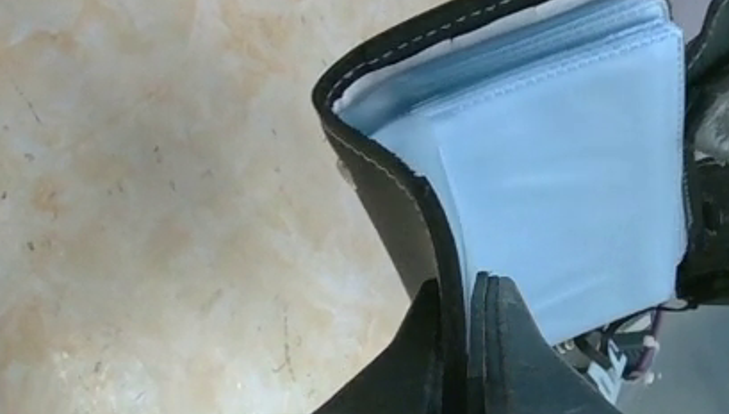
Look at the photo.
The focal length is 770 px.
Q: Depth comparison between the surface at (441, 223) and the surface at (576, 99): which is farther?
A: The surface at (576, 99)
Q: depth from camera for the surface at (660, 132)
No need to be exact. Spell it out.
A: Sixteen centimetres
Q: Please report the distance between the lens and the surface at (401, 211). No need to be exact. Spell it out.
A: Fifteen centimetres
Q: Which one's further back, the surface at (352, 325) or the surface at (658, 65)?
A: The surface at (352, 325)
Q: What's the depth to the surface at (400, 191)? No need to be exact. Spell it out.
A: Fourteen centimetres
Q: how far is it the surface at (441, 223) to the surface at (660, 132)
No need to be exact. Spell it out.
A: Six centimetres
